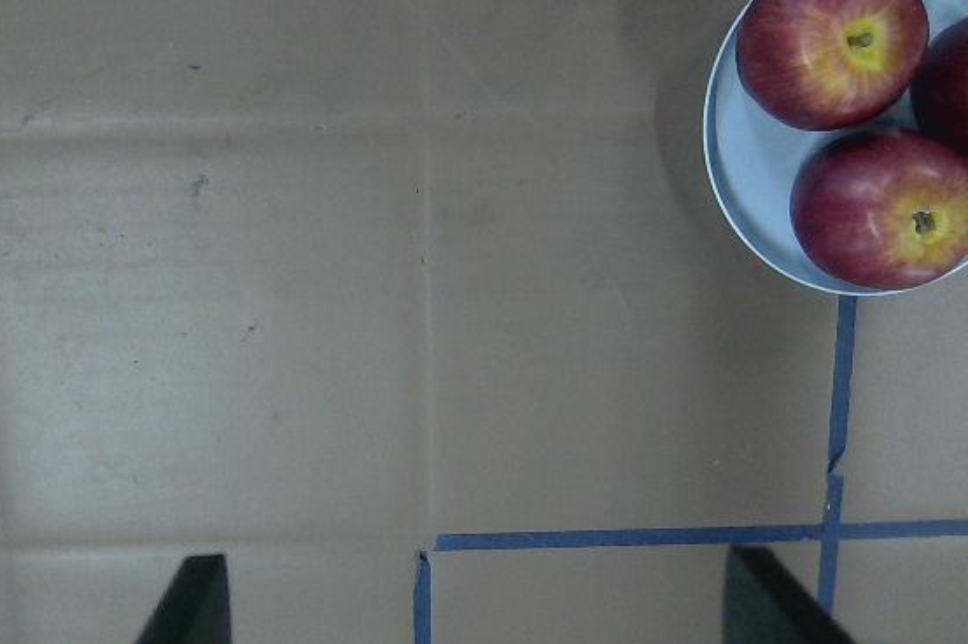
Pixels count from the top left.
> Which way, right or left, would I slide the gripper in a photo edit to move it away from the apple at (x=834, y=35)?
Left.
> Which sideways direction, right or left, would bring the gripper nearer to the apple as the camera sees it?
Right.
